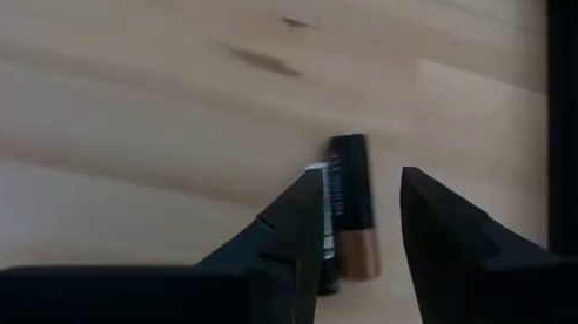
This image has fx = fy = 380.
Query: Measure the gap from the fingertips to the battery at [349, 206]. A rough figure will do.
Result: 1 inch
